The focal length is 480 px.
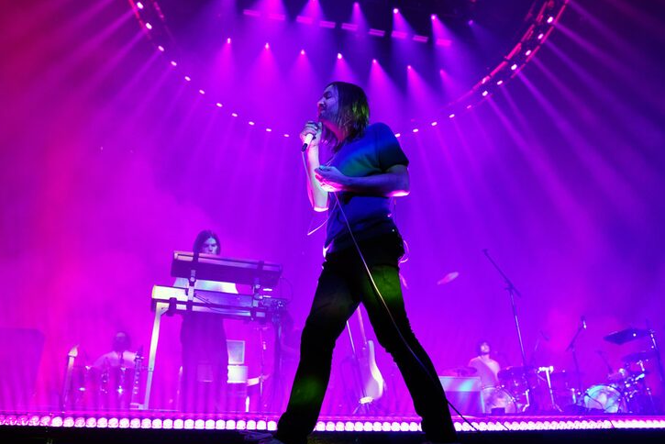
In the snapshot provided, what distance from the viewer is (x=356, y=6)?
8848 millimetres

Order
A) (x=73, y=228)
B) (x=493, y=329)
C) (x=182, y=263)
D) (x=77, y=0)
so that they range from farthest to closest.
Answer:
(x=493, y=329)
(x=73, y=228)
(x=77, y=0)
(x=182, y=263)

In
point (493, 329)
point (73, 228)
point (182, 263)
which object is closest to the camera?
point (182, 263)

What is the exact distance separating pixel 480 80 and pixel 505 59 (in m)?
0.71

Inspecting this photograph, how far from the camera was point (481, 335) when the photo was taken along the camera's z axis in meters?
11.4

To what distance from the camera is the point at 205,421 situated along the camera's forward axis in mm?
2926

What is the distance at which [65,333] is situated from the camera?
29.5ft

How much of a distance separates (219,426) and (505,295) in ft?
31.7

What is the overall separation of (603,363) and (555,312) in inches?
56.0

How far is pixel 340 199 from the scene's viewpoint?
8.17ft

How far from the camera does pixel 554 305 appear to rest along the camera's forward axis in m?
10.9

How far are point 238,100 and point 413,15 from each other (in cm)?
399

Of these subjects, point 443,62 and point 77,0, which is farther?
point 443,62

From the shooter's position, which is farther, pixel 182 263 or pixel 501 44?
pixel 501 44

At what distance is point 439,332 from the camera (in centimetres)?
1134

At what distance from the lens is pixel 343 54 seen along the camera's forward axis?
9.91m

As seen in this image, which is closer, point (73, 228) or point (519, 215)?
point (73, 228)

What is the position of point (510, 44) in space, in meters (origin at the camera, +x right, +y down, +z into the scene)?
(3.40, -3.38, 9.11)

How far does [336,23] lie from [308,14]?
547mm

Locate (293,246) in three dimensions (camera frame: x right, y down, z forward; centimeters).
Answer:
(-91, 57, 1130)

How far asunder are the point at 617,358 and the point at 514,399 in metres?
3.80

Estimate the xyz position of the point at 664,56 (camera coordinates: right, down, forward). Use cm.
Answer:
(585, -292, 839)

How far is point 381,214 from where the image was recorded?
2332mm
